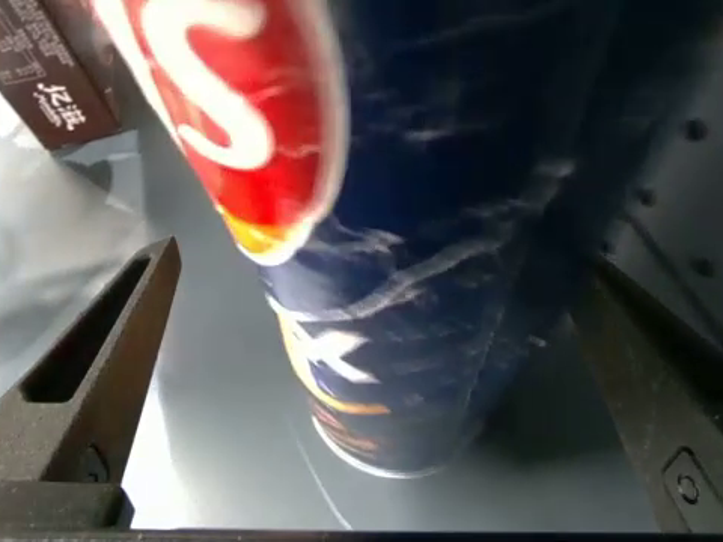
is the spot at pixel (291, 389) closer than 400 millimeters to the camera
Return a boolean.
True
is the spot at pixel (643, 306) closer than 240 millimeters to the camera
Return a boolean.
True
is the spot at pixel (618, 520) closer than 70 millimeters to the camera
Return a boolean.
False
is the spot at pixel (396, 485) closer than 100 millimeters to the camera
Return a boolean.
False
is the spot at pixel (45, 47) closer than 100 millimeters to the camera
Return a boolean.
False
